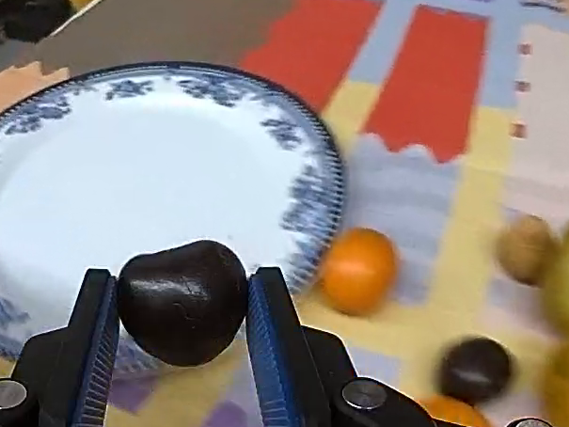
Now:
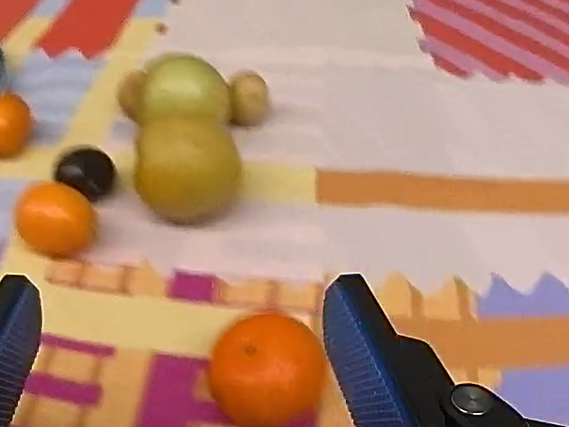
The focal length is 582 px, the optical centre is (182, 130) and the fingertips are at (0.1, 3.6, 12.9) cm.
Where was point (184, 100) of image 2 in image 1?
out of view
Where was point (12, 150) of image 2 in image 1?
[368, 305]
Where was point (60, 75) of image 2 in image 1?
[408, 184]
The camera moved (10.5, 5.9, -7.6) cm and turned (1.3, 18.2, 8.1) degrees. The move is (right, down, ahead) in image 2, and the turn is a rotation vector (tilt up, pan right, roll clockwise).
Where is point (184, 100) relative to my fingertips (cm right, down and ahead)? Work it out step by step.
Match in image 1: out of view, so can't triangulate
Depth ≈ 27.8 cm
Right of the camera = (x - centre x) × depth / focal length = (184 - 182) × 27.8 / 582 = 0.1 cm
Down from the camera = (y - centre y) × depth / focal length = (100 - 130) × 27.8 / 582 = -1.4 cm
Offset = (right, down, depth) - fingertips = (0.1, -1.4, 27.8) - (0.1, 3.6, 12.9) = (0.0, -5.0, 14.9) cm
Between the fingers? no
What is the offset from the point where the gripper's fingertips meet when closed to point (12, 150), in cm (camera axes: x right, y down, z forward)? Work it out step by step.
Match in image 1: (368, 305)
Lens distortion: too large to triangulate
Depth ≈ 30.3 cm
Right of the camera ≈ -9.1 cm
Down from the camera ≈ 1.0 cm
Offset = (right, down, depth) - fingertips = (-9.1, 1.0, 30.3) - (0.1, 3.6, 12.9) = (-9.2, -2.6, 17.4) cm
Between the fingers? no
